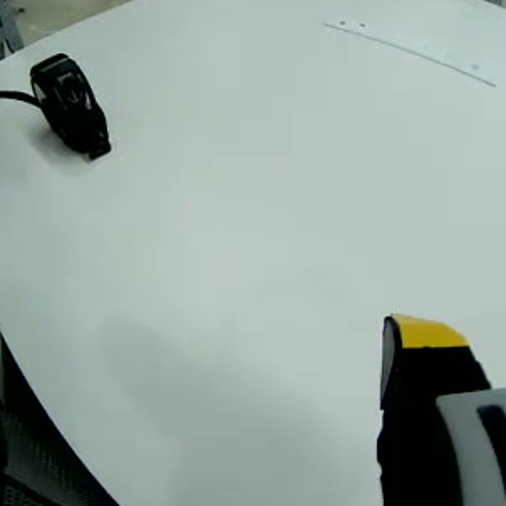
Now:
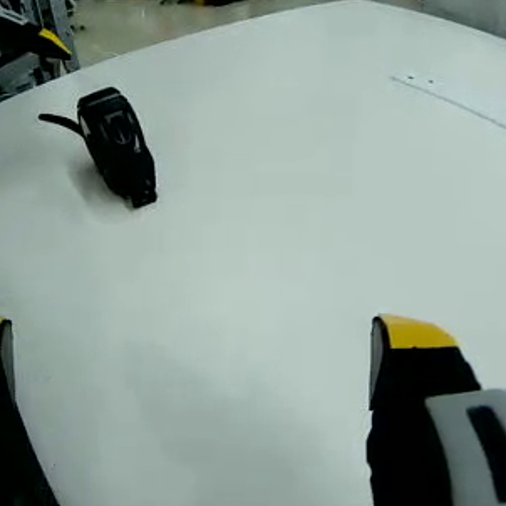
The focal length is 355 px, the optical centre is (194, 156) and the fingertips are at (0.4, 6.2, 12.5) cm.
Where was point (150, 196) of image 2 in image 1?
[105, 146]
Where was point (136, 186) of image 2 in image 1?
[91, 140]
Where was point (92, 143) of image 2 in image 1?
[48, 106]
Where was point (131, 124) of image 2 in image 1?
[81, 84]
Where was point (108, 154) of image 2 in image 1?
[62, 115]
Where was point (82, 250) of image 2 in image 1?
[47, 214]
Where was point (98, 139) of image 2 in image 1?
[52, 102]
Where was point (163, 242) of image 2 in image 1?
[123, 199]
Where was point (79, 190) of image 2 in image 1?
[38, 153]
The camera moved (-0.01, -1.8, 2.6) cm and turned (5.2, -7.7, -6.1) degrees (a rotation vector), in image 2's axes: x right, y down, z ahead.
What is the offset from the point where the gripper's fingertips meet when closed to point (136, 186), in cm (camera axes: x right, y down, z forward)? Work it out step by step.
Match in image 1: (91, 140)
Lens distortion: too large to triangulate
Estimated depth ~ 30.6 cm
Right of the camera = (x - centre x) * depth / focal length = (136 - 194) * 30.6 / 355 = -5.0 cm
Down from the camera = (y - centre y) * depth / focal length = (186 - 156) * 30.6 / 355 = 2.6 cm
Offset = (right, down, depth) - fingertips = (-5.0, 2.6, 30.6) - (0.4, 6.2, 12.5) = (-5.4, -3.6, 18.1) cm
Between the fingers? no
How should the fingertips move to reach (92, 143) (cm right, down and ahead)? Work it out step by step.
Match in image 1: (48, 106)
Lens distortion: too large to triangulate
Estimated depth ~ 31.6 cm
Right of the camera ~ -9.3 cm
Down from the camera ~ -1.2 cm
Offset = (right, down, depth) - fingertips = (-9.3, -1.2, 31.6) - (0.4, 6.2, 12.5) = (-9.7, -7.4, 19.1) cm
Between the fingers? no
